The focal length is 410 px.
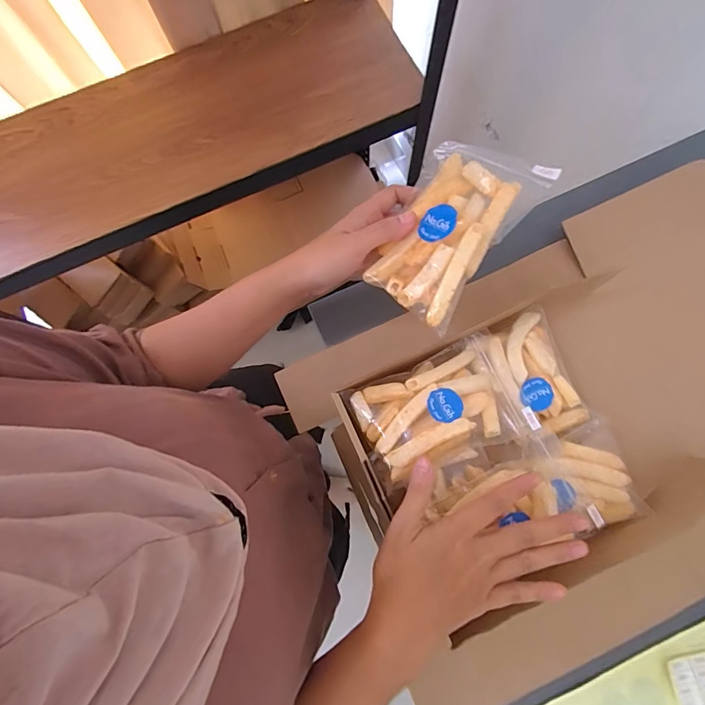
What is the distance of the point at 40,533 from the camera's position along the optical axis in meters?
0.17

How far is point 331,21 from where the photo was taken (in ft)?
2.59

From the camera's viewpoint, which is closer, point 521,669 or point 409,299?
point 409,299

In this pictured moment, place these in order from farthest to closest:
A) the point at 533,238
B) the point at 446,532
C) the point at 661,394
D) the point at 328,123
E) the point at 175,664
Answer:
the point at 328,123 > the point at 533,238 > the point at 661,394 > the point at 446,532 > the point at 175,664

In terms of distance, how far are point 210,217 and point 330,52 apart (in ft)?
1.98

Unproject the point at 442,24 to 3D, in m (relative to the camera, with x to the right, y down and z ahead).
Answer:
(0.130, -0.476, 0.592)

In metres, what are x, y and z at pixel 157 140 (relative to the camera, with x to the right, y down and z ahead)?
(-0.352, -0.383, 0.737)

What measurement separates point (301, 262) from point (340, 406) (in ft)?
0.39

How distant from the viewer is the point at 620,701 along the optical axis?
345mm

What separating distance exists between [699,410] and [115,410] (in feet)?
1.62

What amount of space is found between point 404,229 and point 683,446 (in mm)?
332

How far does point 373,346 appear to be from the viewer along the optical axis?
418 millimetres

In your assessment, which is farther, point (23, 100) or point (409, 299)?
point (23, 100)

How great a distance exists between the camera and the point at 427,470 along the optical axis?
0.984ft

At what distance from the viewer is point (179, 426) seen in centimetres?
25.2

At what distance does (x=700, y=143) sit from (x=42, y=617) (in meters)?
0.68

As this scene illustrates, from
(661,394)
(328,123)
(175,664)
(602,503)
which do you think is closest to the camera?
(175,664)

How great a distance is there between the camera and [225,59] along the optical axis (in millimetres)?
762

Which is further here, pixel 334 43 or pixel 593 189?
pixel 334 43

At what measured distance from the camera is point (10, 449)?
181mm

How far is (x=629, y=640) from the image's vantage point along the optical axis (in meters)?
0.36

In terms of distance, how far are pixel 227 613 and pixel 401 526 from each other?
126mm

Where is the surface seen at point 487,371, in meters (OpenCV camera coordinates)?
(0.120, 0.017, 0.363)
